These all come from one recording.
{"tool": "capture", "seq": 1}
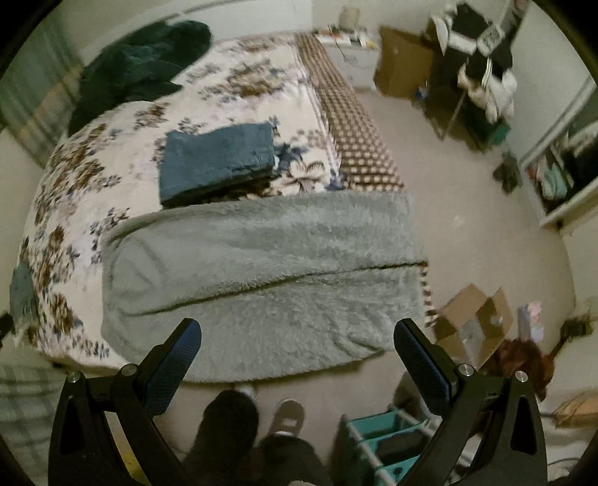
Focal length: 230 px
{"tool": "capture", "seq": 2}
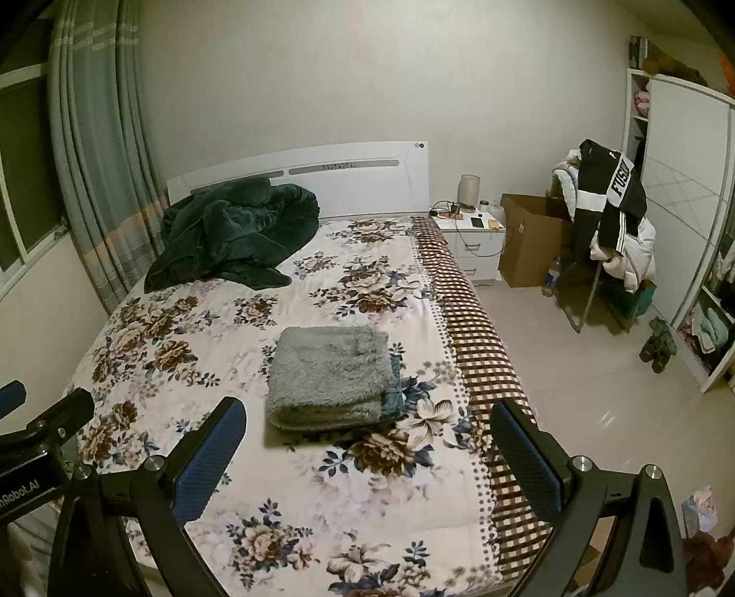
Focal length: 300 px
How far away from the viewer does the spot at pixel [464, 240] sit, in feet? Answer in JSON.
{"value_ft": 7.0}
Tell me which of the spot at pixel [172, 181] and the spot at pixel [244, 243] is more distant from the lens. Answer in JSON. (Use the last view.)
{"value": "spot at pixel [172, 181]"}
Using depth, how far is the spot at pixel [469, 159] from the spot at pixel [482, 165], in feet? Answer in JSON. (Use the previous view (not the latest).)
{"value_ft": 0.6}
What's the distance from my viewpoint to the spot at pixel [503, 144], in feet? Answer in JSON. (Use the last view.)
{"value_ft": 6.3}
